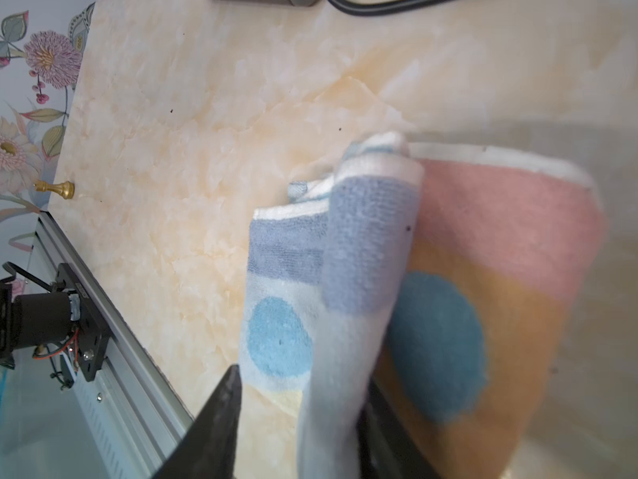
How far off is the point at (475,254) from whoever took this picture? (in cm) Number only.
8

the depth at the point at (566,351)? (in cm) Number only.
12

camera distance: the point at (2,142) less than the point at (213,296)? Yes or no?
no

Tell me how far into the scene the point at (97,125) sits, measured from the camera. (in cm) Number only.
38

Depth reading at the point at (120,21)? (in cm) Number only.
37

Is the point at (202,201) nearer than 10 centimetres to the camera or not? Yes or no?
no

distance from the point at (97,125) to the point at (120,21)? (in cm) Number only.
15

